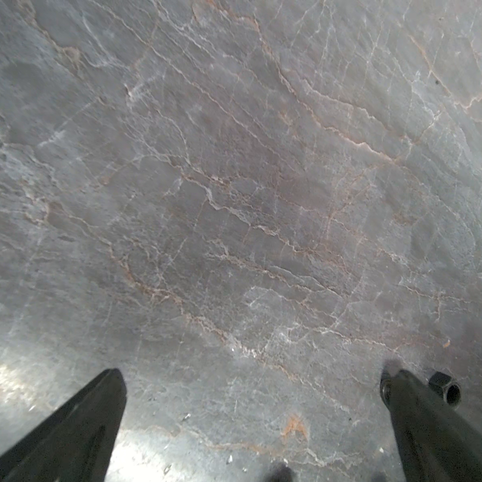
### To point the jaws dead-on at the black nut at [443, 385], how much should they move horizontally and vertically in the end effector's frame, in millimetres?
right 138 millimetres and down 91 millimetres

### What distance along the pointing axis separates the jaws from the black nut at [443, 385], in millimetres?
around 64 millimetres

